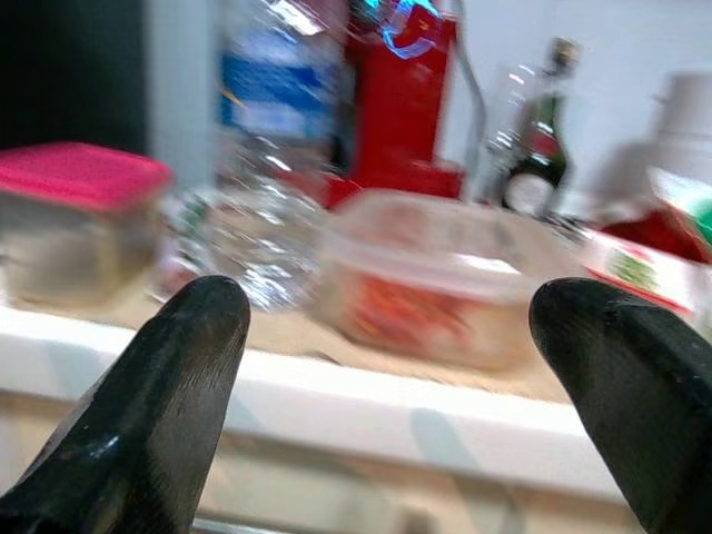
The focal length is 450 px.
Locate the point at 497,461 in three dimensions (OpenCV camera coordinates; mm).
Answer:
(62, 87, 193)

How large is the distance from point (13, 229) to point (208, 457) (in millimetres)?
202

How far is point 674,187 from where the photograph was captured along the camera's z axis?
0.686ft

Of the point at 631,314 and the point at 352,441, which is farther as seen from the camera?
the point at 352,441

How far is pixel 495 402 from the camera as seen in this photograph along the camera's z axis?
200mm

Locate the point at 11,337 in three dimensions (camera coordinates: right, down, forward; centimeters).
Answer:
(-16.1, 3.5, 20.8)

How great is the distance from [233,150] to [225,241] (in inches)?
1.88

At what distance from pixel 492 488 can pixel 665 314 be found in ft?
0.522

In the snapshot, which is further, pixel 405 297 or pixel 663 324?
pixel 405 297

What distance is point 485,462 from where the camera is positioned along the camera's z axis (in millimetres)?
194

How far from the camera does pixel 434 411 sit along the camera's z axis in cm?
19.4

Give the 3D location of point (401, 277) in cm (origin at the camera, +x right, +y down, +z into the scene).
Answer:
(2.0, 0.7, 20.0)

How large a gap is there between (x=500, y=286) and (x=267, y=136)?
0.417 feet

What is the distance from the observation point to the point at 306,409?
19.6 centimetres

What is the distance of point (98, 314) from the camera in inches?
9.06

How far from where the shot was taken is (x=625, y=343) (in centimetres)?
7.1

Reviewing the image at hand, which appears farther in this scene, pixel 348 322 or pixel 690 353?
pixel 348 322

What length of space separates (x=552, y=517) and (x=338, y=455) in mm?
103

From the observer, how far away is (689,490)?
2.42 inches

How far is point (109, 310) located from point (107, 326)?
1.6 centimetres

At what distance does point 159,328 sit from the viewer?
0.071m
